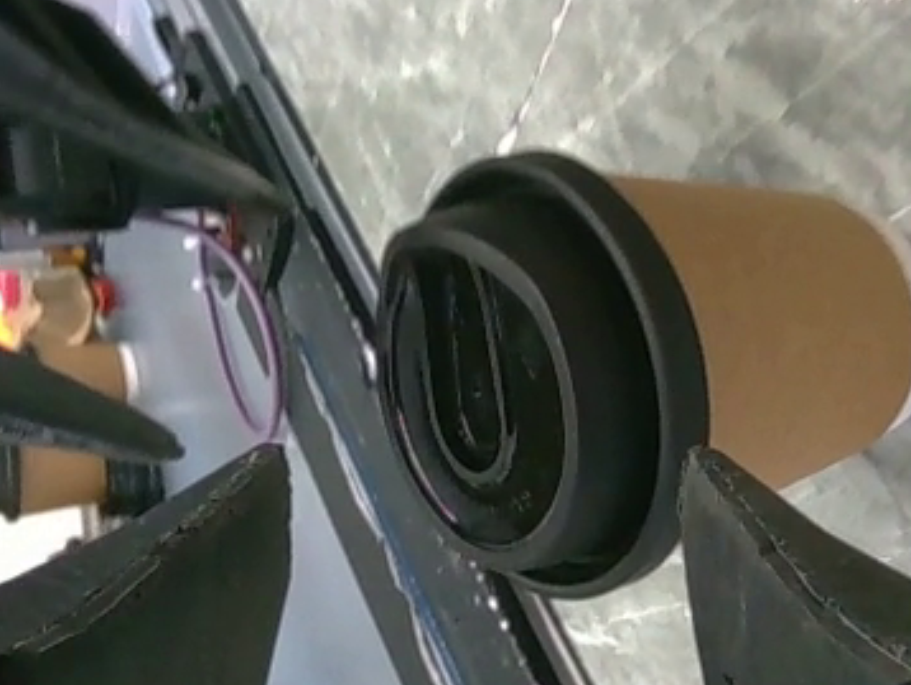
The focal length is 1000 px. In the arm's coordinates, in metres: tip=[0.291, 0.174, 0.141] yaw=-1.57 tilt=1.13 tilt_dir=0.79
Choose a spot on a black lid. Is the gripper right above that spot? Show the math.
Black lid: at (538, 413)
Where the gripper would land: (691, 429)
Error right in the picture ≈ -0.024 m
Error up in the picture ≈ 0.000 m
Picture right, in the arm's axes = (cos(yaw), sin(yaw)) = (cos(-1.57), sin(-1.57)) = (0.001, -1.000)
Picture up, in the arm's axes = (-sin(yaw), cos(yaw)) = (1.000, 0.001)
Move = error right · picture right + error up · picture up = -0.024 · (0.001, -1.000) + 0.000 · (1.000, 0.001) = (0.000, 0.024) m
New position = tip + move = (0.291, 0.174) + (0.000, 0.024) = (0.291, 0.198) m
Distance to move = √(0.000² + 0.024²) = 0.024 m
Lined up (within 0.02 m)? 0.024 ≥ 0.02, so no
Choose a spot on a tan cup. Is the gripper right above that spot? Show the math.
Tan cup: at (810, 294)
Where the gripper would land: (691, 429)
Error right in the picture ≈ -0.012 m, ignoring height (the point only appears right of the landing spot because of the viewpoint)
Error up in the picture ≈ 0.019 m
Picture right, in the arm's axes = (cos(yaw), sin(yaw)) = (cos(-1.57), sin(-1.57)) = (0.001, -1.000)
Picture up, in the arm's axes = (-sin(yaw), cos(yaw)) = (1.000, 0.001)
Move = error right · picture right + error up · picture up = -0.012 · (0.001, -1.000) + 0.019 · (1.000, 0.001) = (0.019, 0.012) m
New position = tip + move = (0.291, 0.174) + (0.019, 0.012) = (0.310, 0.186) m
Distance to move = √(0.019² + 0.012²) = 0.022 m
Lined up (within 0.02 m)? 0.022 ≥ 0.02, so no
